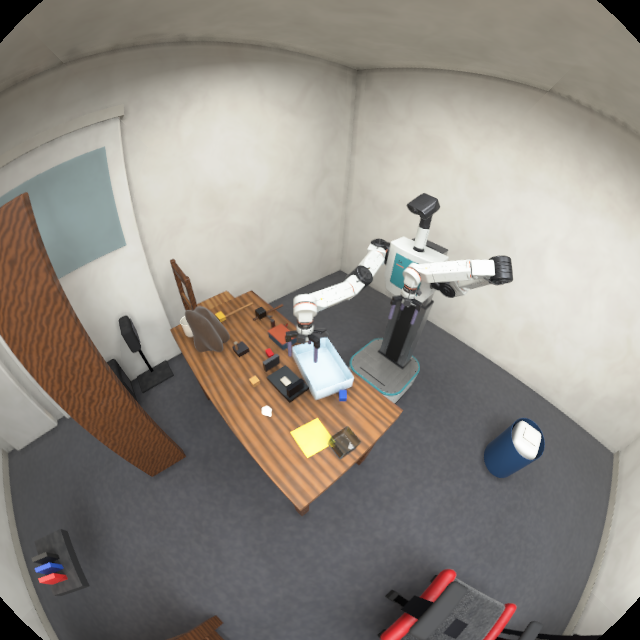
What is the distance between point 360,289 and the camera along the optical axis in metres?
1.139

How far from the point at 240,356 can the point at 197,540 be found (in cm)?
129.6

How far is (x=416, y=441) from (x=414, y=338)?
810 mm

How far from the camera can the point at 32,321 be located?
49.3 centimetres

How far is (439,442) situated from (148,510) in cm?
224.4

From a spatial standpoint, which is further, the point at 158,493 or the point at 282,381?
the point at 158,493

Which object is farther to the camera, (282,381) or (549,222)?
(549,222)

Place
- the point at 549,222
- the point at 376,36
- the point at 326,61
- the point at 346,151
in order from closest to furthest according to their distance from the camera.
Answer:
the point at 376,36, the point at 549,222, the point at 326,61, the point at 346,151

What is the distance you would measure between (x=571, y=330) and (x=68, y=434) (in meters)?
4.752

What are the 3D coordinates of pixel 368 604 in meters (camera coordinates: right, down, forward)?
(0.290, 1.703, 0.812)

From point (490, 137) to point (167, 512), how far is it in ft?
12.405

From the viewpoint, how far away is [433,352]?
2.444 meters

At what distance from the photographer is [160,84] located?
951 mm

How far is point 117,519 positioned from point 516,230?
12.811 feet

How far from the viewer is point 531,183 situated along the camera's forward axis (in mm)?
1357

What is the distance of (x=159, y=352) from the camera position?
6.760 feet

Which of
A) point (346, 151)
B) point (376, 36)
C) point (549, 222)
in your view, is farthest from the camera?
point (346, 151)

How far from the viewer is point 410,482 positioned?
1.472m

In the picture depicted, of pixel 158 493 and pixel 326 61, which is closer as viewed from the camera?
pixel 158 493

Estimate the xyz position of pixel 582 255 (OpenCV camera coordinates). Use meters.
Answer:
(2.154, -0.529, 1.244)

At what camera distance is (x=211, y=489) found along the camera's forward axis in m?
1.366

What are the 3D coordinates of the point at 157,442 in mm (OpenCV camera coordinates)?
(-1016, 766, 1242)

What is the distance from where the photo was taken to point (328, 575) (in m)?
0.984
